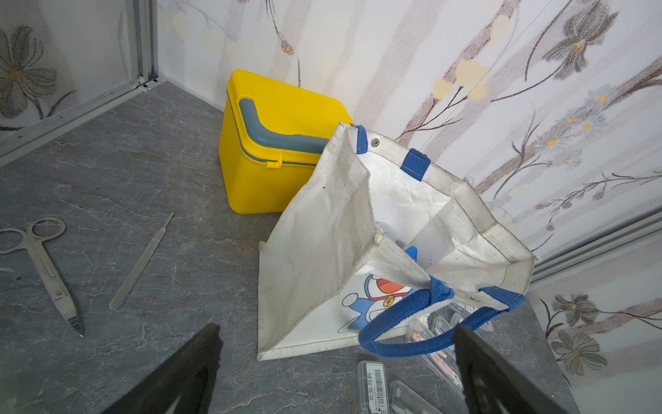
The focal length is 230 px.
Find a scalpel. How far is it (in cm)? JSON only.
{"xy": [141, 262], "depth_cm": 27.0}
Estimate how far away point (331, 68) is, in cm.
45.7
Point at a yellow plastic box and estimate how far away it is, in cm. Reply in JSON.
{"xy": [275, 126], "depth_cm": 29.9}
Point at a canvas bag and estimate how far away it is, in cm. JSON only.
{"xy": [322, 233], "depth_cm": 25.0}
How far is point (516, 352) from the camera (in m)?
0.53
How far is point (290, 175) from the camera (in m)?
0.33
